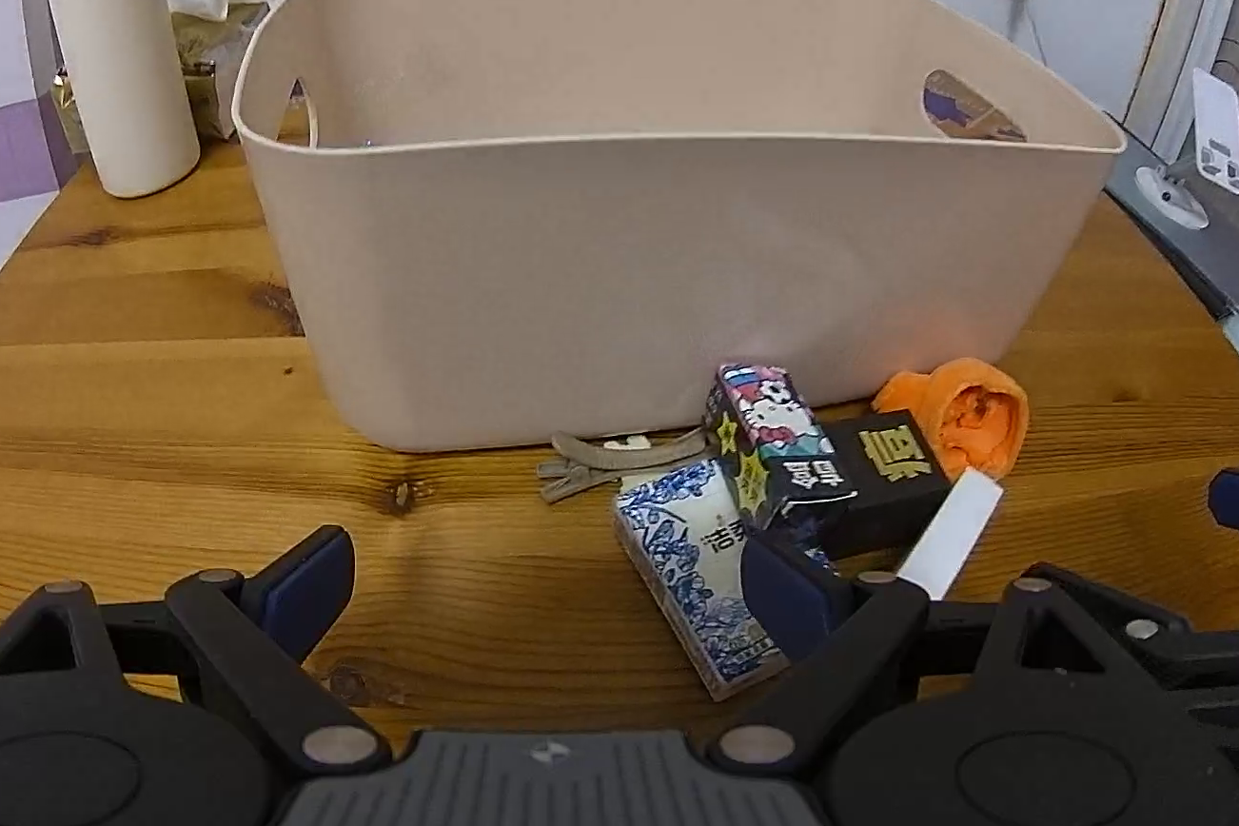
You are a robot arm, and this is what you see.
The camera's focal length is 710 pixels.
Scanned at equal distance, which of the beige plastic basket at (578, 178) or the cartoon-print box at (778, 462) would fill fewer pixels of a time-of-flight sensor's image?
the cartoon-print box

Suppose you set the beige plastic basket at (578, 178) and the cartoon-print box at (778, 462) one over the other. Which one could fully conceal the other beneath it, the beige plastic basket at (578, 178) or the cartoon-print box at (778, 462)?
the beige plastic basket

